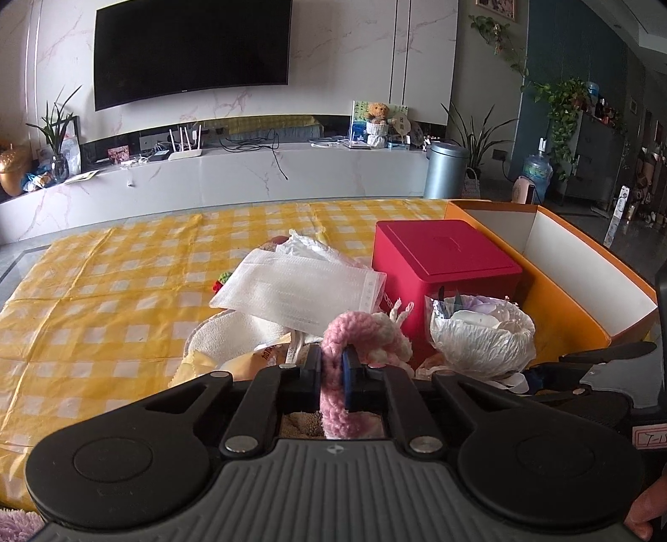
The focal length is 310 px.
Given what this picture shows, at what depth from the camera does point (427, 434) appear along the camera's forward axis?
6.2cm

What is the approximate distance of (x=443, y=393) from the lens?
3.28 inches

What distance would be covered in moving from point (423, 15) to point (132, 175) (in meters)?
2.13

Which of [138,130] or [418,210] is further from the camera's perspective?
[138,130]

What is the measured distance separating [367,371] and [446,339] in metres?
0.12

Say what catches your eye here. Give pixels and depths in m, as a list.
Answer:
- pink knitted hat (355, 338): 0.137 m

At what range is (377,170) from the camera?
1872 millimetres

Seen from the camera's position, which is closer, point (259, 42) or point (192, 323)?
point (192, 323)

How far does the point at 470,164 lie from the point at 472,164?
0.02 meters

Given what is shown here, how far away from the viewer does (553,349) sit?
0.25m

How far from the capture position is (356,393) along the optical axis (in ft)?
0.32

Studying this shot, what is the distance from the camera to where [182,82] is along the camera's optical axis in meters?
1.42

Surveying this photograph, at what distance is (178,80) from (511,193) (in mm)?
2545

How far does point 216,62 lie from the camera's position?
1.41 m

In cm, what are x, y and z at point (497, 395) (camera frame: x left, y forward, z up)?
(-4.7, 7.6, -3.5)

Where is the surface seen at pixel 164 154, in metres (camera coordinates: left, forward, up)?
(0.997, 1.572, 0.691)

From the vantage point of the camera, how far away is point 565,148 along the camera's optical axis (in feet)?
6.95

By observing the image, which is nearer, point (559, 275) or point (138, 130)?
point (559, 275)
